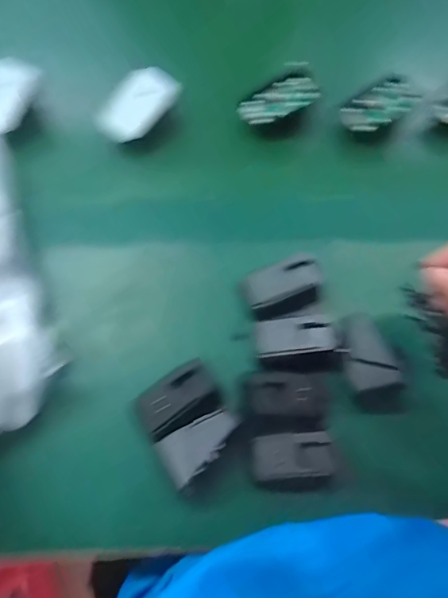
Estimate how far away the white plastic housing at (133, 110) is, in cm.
43.0
